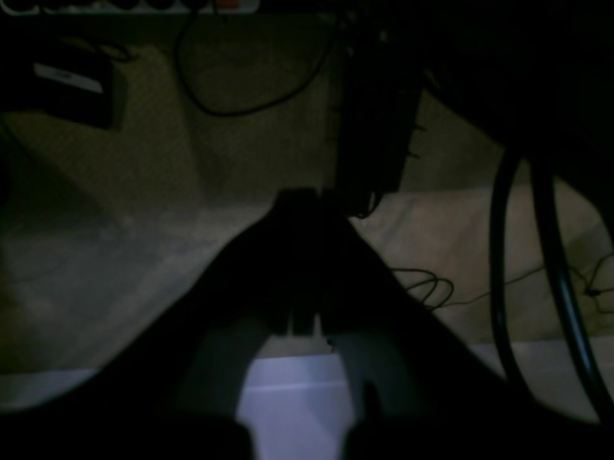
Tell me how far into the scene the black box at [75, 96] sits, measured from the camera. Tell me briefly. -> Around 47.4 centimetres.
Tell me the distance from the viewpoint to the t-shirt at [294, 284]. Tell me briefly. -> No t-shirt in view, so I can't say.
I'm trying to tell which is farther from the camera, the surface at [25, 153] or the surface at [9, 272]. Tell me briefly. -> It's the surface at [9, 272].
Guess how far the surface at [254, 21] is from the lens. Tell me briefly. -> About 45.4 centimetres from the camera.
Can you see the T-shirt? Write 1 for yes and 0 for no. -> 0
